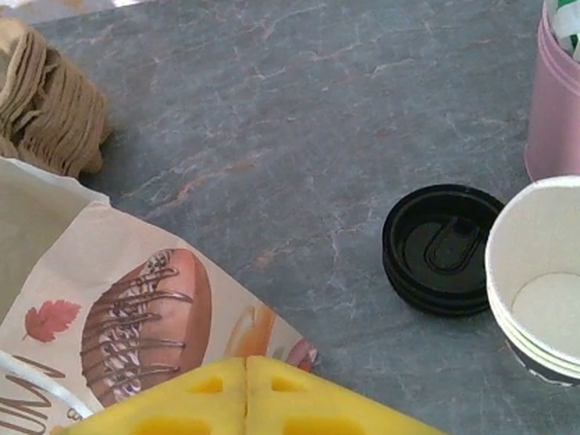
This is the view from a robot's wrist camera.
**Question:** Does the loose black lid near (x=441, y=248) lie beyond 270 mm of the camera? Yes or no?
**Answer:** yes

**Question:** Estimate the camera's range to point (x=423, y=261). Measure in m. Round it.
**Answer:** 0.39 m

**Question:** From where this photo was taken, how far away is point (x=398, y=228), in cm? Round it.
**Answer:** 39 cm

